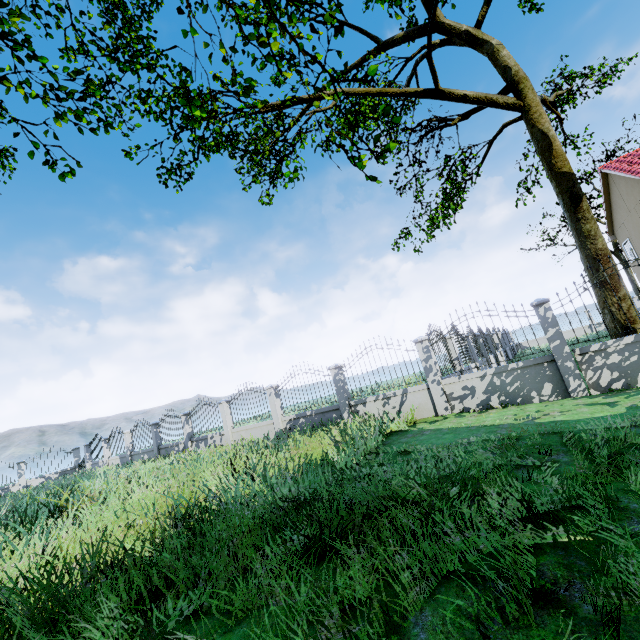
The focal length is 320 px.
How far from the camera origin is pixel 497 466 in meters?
3.92

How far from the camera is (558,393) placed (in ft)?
25.3

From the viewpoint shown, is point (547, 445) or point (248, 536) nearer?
point (248, 536)

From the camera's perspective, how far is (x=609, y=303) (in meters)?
13.5

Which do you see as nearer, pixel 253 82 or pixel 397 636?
pixel 397 636

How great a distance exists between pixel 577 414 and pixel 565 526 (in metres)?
3.93

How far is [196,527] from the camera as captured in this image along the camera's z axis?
13.2 ft

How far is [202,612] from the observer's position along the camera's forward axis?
278cm

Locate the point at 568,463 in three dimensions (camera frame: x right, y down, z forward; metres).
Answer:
(2.92, 1.68, 3.76)

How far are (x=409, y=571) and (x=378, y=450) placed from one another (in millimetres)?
4329

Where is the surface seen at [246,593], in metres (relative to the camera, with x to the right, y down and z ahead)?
(-0.62, 2.29, 2.68)

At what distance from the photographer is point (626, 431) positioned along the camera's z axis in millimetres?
3777

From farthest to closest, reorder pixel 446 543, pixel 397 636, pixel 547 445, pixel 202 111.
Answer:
pixel 202 111 → pixel 547 445 → pixel 446 543 → pixel 397 636

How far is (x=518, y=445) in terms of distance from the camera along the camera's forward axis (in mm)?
4844

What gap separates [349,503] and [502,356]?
71.2ft

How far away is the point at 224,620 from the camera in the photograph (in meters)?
2.50

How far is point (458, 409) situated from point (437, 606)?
755 cm

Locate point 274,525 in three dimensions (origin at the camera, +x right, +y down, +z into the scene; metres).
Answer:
(-0.56, 2.51, 3.91)

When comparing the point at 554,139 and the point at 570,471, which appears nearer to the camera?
the point at 570,471

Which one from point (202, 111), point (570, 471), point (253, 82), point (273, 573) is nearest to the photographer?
point (273, 573)

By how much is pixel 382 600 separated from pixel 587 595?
1.28m

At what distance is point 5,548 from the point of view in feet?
17.9

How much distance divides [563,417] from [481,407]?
10.0ft
